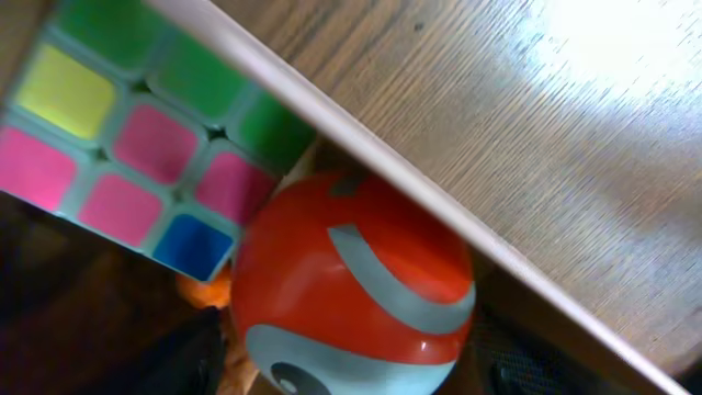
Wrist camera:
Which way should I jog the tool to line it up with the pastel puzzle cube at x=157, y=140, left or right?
left
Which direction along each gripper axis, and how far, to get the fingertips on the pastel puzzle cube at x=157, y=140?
left: 4.3 cm; up: 4.9 cm; forward: 0.6 cm
